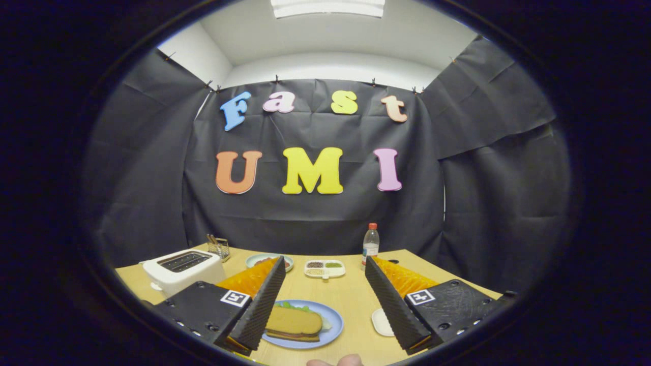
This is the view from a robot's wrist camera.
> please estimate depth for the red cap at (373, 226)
About 23.6 in
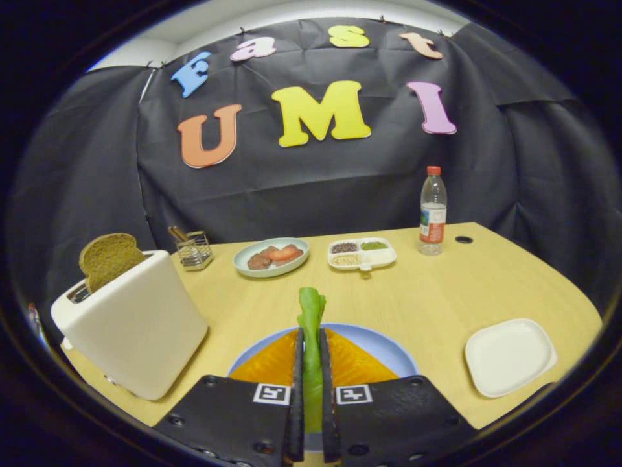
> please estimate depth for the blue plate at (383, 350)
About 7.7 in
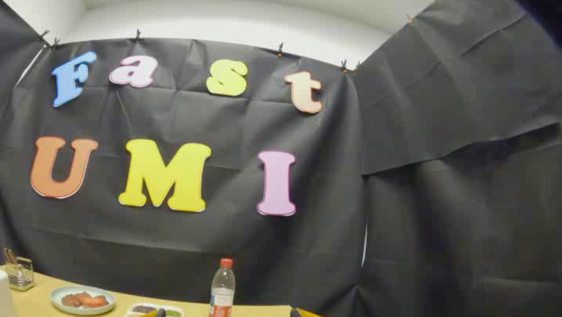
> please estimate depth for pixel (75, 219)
About 29.1 in
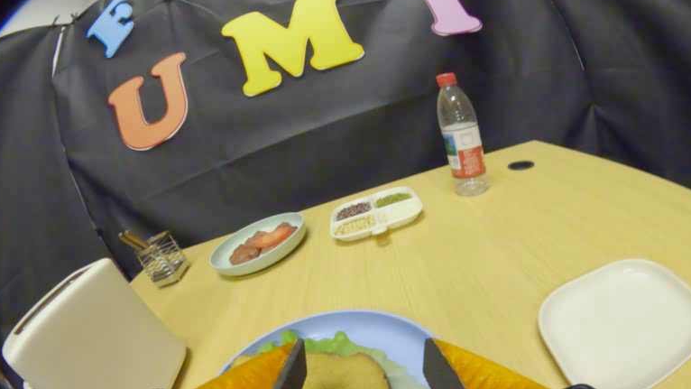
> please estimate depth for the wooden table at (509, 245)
About 12.1 in
